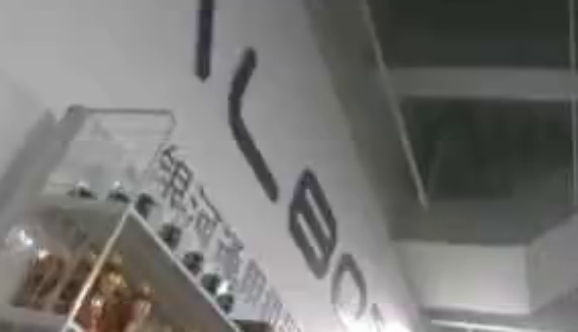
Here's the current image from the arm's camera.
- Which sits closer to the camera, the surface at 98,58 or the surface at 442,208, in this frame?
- The surface at 98,58 is nearer the lens.
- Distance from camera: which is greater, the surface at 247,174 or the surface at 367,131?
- The surface at 367,131 is further away.
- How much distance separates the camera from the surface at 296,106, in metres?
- 3.53 meters or so.
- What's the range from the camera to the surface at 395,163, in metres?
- That's 4.99 meters.
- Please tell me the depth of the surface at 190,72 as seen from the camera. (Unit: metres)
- About 2.72 meters from the camera.
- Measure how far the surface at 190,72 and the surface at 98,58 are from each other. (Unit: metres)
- It comes to 0.48 meters.
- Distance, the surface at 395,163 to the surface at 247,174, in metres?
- It's about 2.11 meters.
